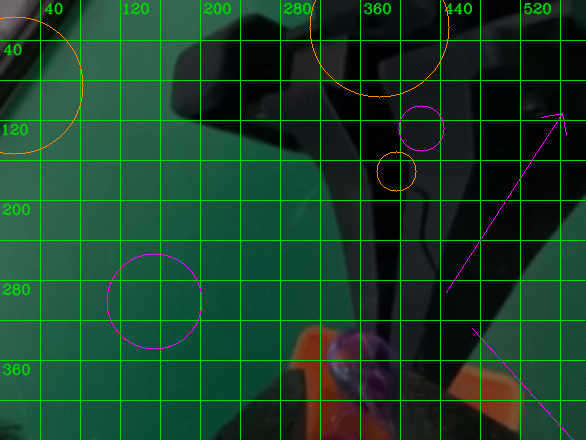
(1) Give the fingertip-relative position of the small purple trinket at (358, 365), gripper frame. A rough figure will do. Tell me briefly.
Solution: 0 centimeters right, 0 centimeters up and 1 centimeter forward from the fingertips.
